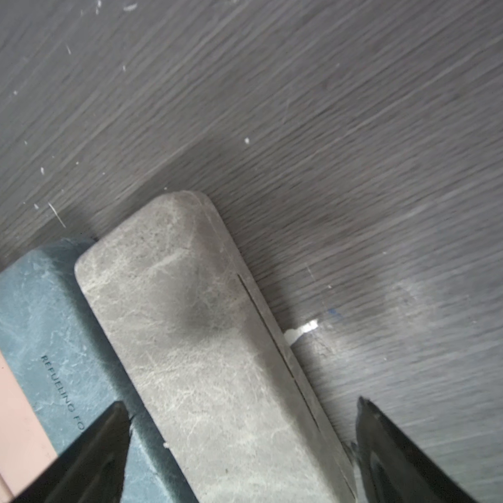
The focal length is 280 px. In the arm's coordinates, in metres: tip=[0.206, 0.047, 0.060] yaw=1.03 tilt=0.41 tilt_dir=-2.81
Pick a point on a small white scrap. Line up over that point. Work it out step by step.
Small white scrap: at (291, 334)
Where the gripper would land: (266, 380)
Gap right in the image ≈ 0.004 m
Gap up in the image ≈ 0.003 m
Image right, in the arm's axes = (cos(yaw), sin(yaw)) = (cos(1.03), sin(1.03)) = (0.515, 0.857)
Image up, in the arm's axes = (-sin(yaw), cos(yaw)) = (-0.857, 0.515)
Move = gap right × image right + gap up × image up = 0.004 × (0.515, 0.857) + 0.003 × (-0.857, 0.515) = (-0.001, 0.005) m
New position = tip + move = (0.206, 0.047) + (-0.001, 0.005) = (0.205, 0.052) m
Distance to move = √((-0.001)² + 0.005²) = 0.005 m
Lined up before moving (within 0.02 m)? 0.005 < 0.02, so yes
